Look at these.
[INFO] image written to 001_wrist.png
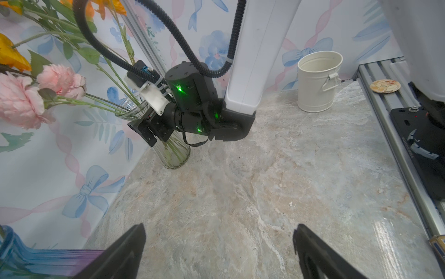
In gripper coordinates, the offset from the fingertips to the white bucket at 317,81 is 0.25 m to the right, 0.04 m up and 0.34 m forward.
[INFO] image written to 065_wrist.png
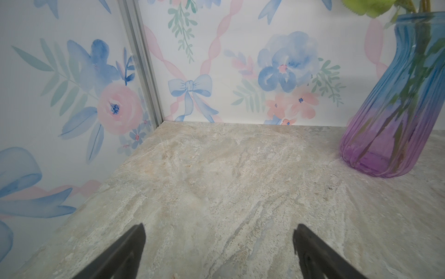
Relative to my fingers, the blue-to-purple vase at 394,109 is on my right.
